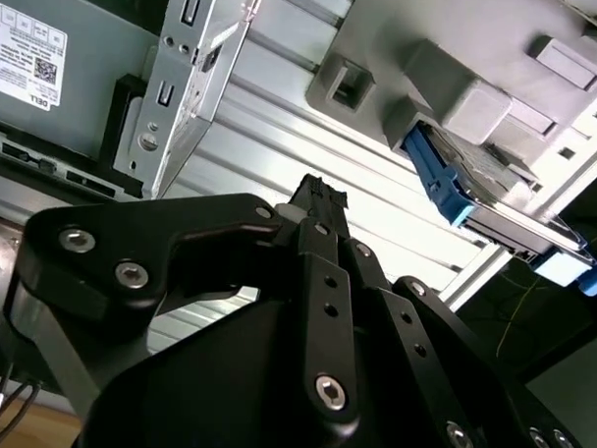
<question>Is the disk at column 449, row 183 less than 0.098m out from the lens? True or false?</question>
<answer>False.</answer>
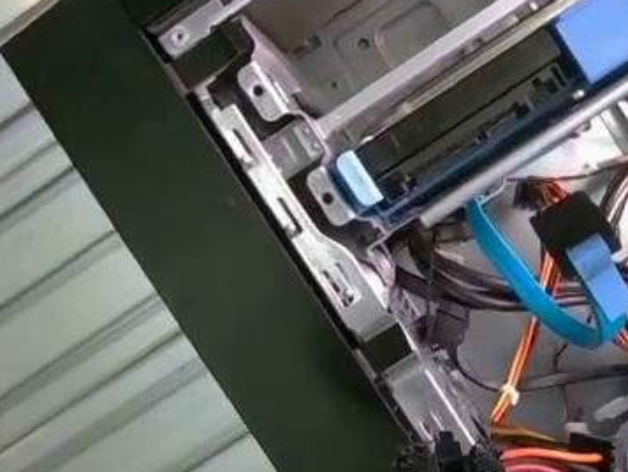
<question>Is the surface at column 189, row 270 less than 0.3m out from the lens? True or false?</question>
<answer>True.</answer>
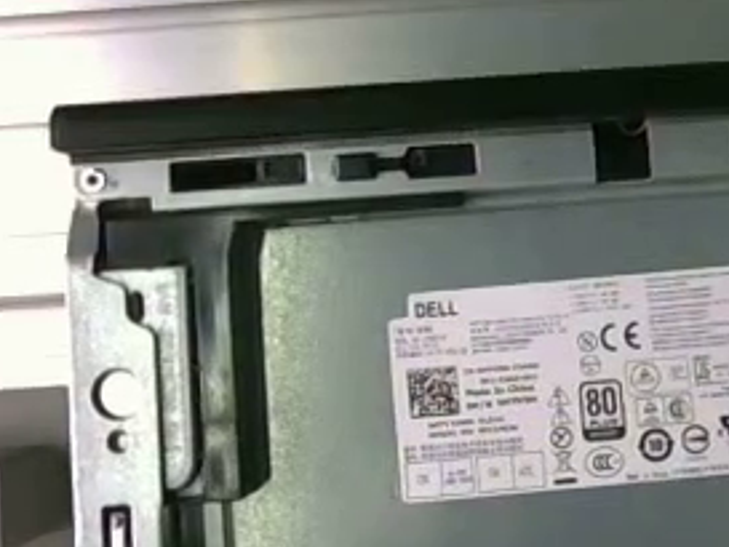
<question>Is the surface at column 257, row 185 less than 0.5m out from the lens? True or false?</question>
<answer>True.</answer>
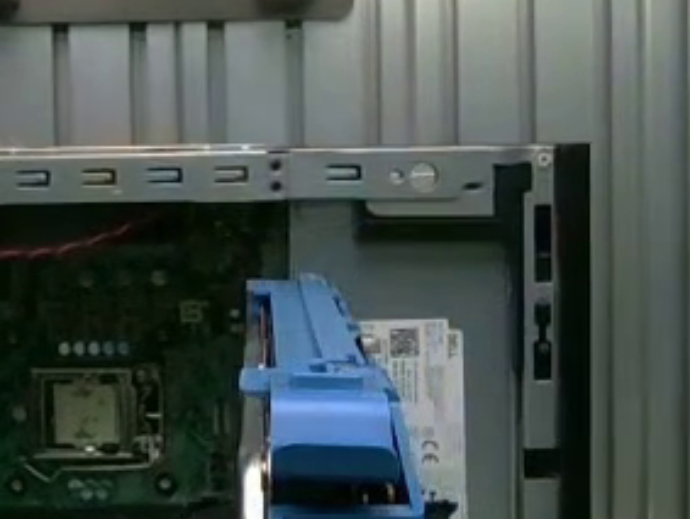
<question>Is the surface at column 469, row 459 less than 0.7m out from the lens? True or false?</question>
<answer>True.</answer>
